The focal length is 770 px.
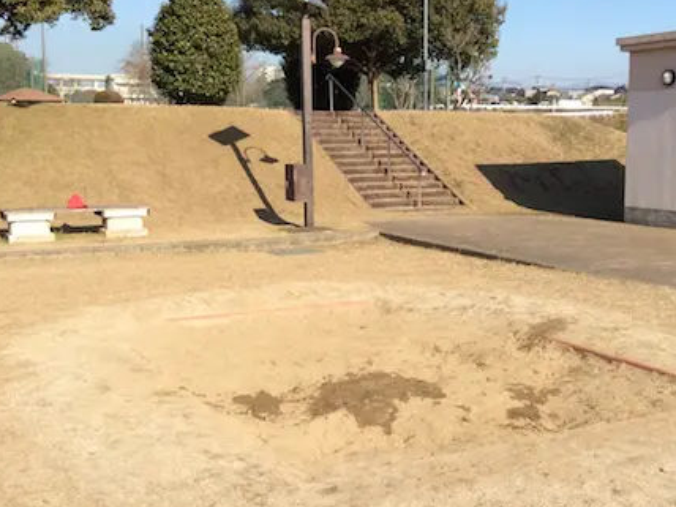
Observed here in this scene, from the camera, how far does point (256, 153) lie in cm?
1893

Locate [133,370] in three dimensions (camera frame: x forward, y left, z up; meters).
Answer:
(6.12, 1.59, -0.91)

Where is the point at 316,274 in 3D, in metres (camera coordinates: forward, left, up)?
(10.38, 0.28, -0.27)

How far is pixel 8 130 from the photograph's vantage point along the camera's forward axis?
17798 mm

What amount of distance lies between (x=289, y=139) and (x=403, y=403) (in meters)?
15.2

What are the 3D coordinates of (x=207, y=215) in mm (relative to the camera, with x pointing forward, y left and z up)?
(15884, 2665, 783)

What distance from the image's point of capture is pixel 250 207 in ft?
53.9

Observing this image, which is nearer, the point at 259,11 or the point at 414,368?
the point at 414,368

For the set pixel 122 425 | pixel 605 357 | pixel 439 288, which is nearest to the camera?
pixel 122 425

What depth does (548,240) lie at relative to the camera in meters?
12.7

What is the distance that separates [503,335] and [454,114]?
1770 cm

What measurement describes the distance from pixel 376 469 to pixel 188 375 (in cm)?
242

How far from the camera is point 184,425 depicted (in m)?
4.86

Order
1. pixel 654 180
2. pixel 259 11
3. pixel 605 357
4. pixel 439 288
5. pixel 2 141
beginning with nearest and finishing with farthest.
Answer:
pixel 605 357
pixel 439 288
pixel 654 180
pixel 2 141
pixel 259 11

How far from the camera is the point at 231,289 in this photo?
9.23m

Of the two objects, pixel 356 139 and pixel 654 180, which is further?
pixel 356 139

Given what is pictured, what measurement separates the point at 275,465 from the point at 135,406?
1405mm

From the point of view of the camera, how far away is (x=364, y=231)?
1397 cm

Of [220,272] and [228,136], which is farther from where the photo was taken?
[228,136]

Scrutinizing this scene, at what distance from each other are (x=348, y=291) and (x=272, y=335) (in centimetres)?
197

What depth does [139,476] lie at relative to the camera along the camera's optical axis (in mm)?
4094

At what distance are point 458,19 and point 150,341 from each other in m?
29.9

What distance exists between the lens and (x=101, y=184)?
1655 cm
